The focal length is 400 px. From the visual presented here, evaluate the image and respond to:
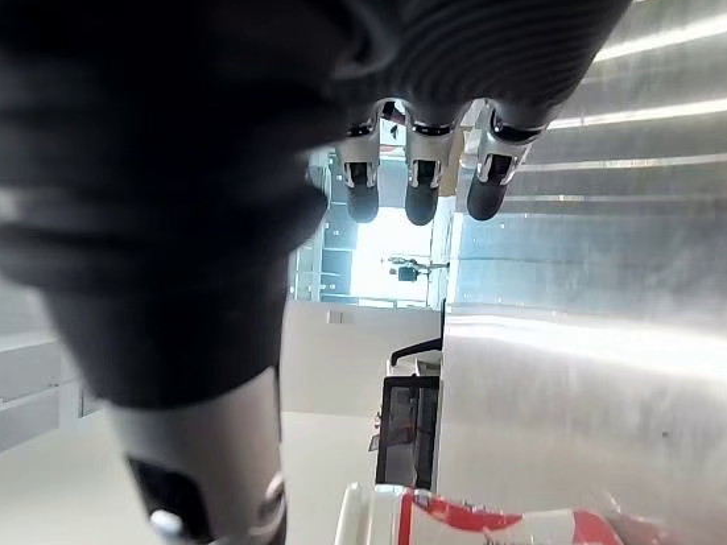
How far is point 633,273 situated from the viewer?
0.132 meters

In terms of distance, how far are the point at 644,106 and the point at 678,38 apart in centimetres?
2.0

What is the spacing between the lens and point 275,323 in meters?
0.066

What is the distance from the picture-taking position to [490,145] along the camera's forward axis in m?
0.132

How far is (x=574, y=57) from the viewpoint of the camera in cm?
8.1

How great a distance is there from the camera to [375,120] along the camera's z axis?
0.136 meters

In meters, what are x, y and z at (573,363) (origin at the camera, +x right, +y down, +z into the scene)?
(0.091, 0.040, 0.170)

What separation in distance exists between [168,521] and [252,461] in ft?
0.058

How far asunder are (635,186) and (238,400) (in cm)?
14.3

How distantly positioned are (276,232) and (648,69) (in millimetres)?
147

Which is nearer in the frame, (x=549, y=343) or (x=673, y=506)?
(x=673, y=506)

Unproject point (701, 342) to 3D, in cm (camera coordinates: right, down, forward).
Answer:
(8.6, 1.8, 9.9)

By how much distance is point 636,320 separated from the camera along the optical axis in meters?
0.128

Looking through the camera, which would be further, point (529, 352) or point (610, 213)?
point (529, 352)

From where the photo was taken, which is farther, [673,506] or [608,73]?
[608,73]

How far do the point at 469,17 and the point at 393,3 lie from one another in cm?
2.0

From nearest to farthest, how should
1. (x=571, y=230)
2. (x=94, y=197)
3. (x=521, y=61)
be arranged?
1. (x=94, y=197)
2. (x=521, y=61)
3. (x=571, y=230)

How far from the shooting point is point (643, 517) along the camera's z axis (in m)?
0.113

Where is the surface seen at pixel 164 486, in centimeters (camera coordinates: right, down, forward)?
(-3.4, 3.6, 6.5)

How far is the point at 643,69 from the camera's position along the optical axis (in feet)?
0.454

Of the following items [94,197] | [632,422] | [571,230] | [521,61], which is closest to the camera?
[94,197]

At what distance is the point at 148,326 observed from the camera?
0.054 meters

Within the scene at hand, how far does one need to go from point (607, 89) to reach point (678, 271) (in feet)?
0.290
